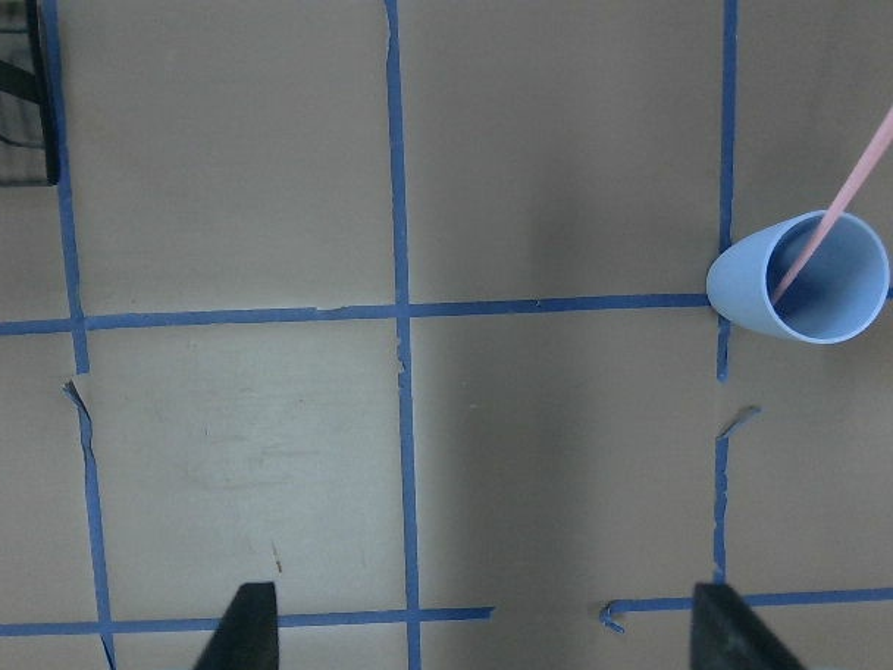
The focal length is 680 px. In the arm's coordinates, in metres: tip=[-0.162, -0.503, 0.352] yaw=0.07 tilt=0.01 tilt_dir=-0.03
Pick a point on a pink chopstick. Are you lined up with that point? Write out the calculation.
Pink chopstick: pixel (839, 204)
Spot straight below the gripper: (439, 381)
Error right in the picture ≈ 0.222 m
Error up in the picture ≈ 0.116 m
Picture right, in the arm's axes = (cos(yaw), sin(yaw)) = (cos(0.07), sin(0.07)) = (0.998, 0.070)
Picture up, in the arm's axes = (-sin(yaw), cos(yaw)) = (-0.070, 0.998)
Move = error right × picture right + error up × picture up = 0.222 × (0.998, 0.070) + 0.116 × (-0.070, 0.998) = (0.213, 0.131) m
Goal = tip + move = (-0.162, -0.503) + (0.213, 0.131) = (0.051, -0.372) m
Distance to move = √(0.213² + 0.131²) = 0.250 m
Lined up (within 0.02 m)? 0.250 ≥ 0.02, so no
